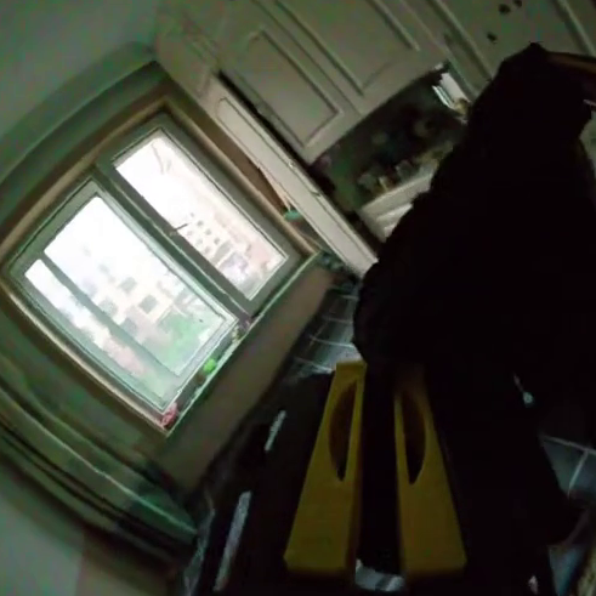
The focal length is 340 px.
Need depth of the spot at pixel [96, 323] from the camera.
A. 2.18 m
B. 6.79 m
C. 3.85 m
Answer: A
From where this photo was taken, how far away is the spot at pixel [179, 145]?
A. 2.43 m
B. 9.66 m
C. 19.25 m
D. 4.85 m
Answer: A
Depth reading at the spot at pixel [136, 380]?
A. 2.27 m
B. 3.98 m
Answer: A
